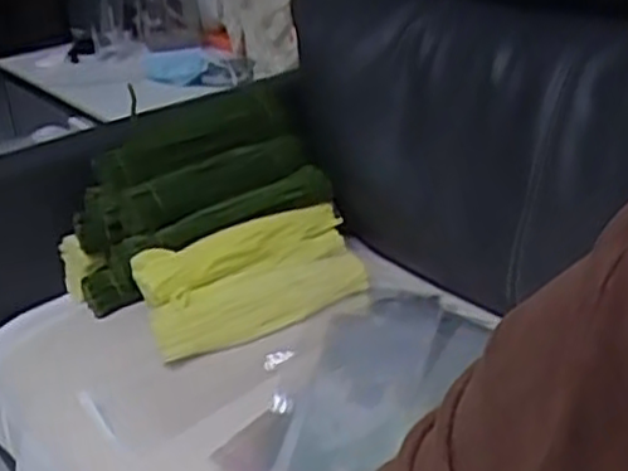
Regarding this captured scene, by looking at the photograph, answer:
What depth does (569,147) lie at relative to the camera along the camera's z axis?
3.356 feet

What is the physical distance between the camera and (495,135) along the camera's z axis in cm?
110.9

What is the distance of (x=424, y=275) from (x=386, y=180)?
0.14m

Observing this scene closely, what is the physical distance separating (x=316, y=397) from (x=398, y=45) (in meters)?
0.53

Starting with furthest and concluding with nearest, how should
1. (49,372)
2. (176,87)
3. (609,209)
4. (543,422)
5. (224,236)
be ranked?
1. (176,87)
2. (224,236)
3. (49,372)
4. (609,209)
5. (543,422)

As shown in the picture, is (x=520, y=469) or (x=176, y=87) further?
(x=176, y=87)

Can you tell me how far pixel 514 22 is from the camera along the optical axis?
44.16 inches

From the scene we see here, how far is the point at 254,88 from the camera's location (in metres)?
1.47

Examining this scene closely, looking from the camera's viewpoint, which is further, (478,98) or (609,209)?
(478,98)

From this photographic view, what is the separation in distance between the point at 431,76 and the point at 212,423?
1.773ft

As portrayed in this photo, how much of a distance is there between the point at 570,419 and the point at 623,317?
38 millimetres

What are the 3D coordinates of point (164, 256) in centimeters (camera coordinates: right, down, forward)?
(-20.2, 2.8, 117.7)

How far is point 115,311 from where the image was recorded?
1.26 m

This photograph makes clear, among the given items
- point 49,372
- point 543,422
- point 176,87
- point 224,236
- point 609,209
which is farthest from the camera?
point 176,87

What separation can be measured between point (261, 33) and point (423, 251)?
1.968 ft

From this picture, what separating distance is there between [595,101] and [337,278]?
42.3 cm

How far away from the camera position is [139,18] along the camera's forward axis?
1.84 metres

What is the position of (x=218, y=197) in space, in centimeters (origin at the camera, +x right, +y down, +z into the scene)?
(-14.1, -5.7, 128.6)

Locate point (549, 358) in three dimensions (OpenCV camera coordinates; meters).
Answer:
(0.081, 0.042, 0.303)

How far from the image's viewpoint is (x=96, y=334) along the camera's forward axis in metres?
1.21

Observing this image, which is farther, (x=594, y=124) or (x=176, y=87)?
(x=176, y=87)

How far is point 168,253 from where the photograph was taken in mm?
1184

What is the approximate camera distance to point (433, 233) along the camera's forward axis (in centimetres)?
118.4
